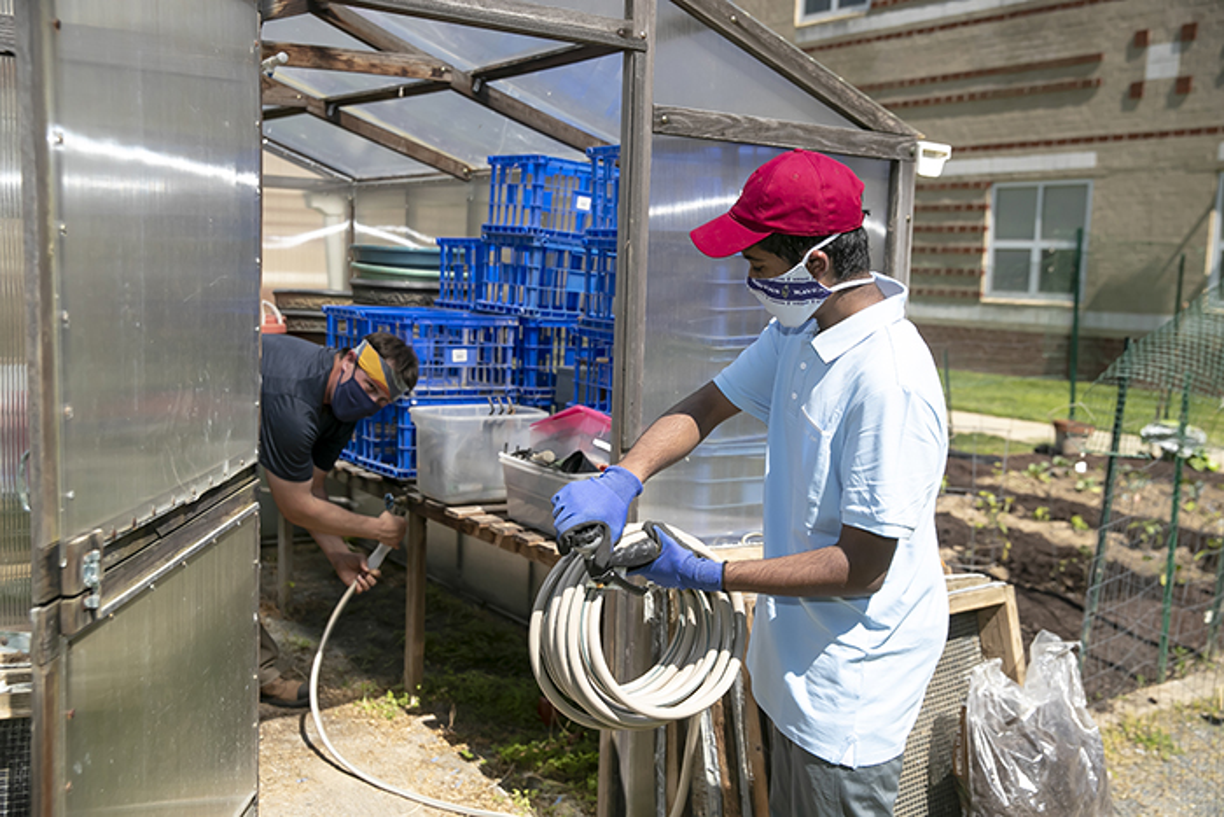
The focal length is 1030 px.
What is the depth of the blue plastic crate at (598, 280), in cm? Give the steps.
Opposite edges: (601, 230), (598, 319)
True span ≈ 39.1 cm
Span in the image = √((601 - 598)² + (319 - 230)²) = 89 px
Depth = focal length × true span / span in the image = 1030 × 39.1 / 89 = 452.5 cm
